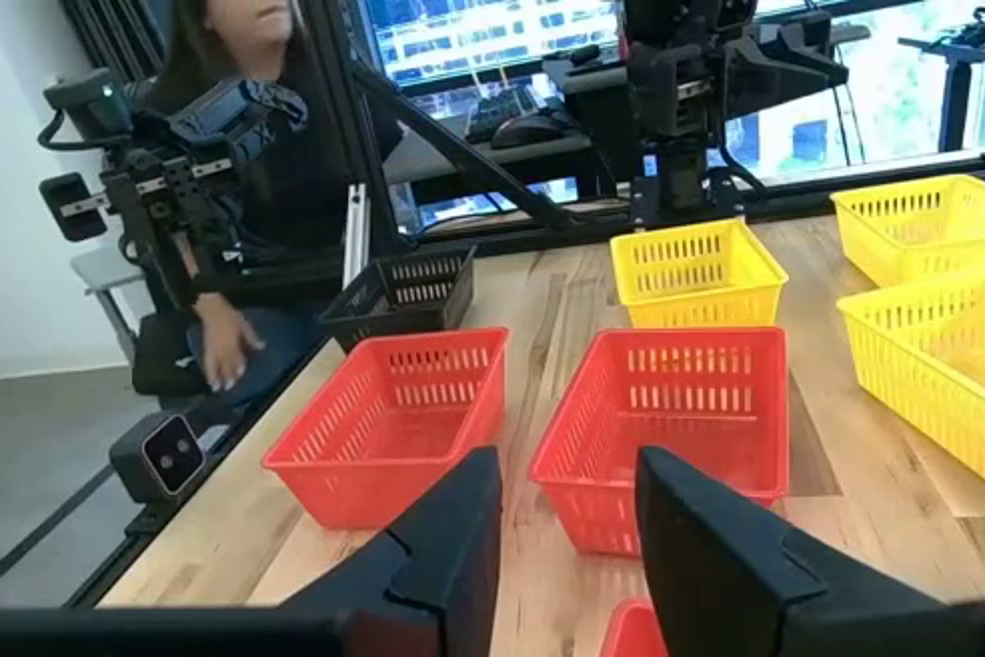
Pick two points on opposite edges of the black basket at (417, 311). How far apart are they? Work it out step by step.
Actual size ≈ 14.6 cm
Edge pixels: (323, 314), (472, 283)
Size in pixels = √((472 − 323)² + (314 − 283)²) = 152 px
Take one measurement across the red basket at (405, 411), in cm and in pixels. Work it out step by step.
Actual size ≈ 16.8 cm
Edge pixels: (304, 506), (491, 328)
Size in pixels = √((491 − 304)² + (506 − 328)²) = 258 px
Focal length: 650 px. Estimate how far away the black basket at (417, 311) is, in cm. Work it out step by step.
Depth = focal length × actual size ÷ size in pixels = 650 × 14.6 ÷ 152 = 62.4 cm
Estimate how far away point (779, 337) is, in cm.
37.8
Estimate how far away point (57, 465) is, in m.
2.001
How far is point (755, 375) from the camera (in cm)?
39.8
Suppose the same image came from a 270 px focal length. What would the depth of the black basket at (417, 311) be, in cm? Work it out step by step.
Depth = focal length × actual size ÷ size in pixels = 270 × 14.6 ÷ 152 = 25.9 cm
